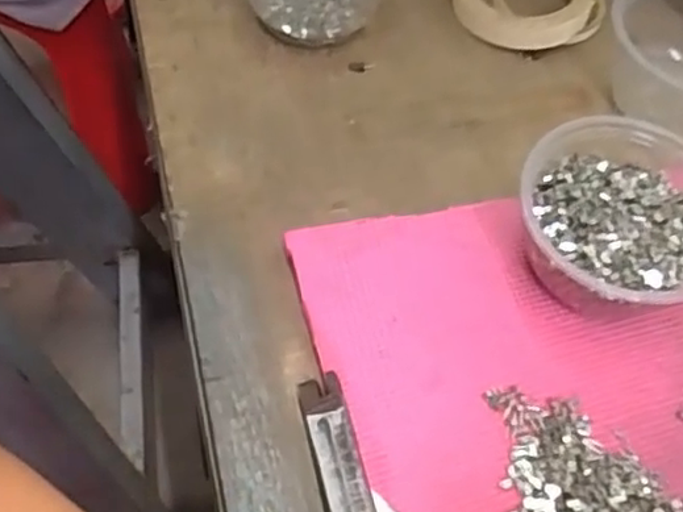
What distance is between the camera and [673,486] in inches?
15.32

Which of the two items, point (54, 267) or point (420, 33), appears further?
point (54, 267)

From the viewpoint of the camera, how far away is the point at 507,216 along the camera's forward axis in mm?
472

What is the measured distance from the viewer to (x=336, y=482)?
1.218 ft

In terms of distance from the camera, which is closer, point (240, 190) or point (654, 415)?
point (654, 415)

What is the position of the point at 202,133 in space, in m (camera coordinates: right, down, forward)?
(-0.087, -0.077, 0.501)

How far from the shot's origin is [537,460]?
385 millimetres

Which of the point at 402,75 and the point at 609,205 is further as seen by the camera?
the point at 402,75

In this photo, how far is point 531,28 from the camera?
0.550m

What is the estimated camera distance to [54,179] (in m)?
0.923

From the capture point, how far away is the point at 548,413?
40.0 centimetres

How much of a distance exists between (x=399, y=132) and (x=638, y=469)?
237mm

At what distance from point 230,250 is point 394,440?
14.5cm

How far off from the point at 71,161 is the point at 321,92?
475 millimetres

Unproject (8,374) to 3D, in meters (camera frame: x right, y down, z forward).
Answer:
(-0.266, 0.095, 0.648)

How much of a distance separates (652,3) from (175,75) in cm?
34.4

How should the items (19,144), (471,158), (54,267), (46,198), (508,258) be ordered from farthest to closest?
(54,267), (46,198), (19,144), (471,158), (508,258)

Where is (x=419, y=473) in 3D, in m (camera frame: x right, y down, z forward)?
(0.036, 0.101, 0.382)

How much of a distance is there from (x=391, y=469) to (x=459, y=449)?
0.035 meters

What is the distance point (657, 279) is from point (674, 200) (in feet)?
0.192

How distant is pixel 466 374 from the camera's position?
1.348ft

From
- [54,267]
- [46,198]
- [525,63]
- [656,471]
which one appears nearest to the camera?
[656,471]

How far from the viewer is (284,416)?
0.403 metres
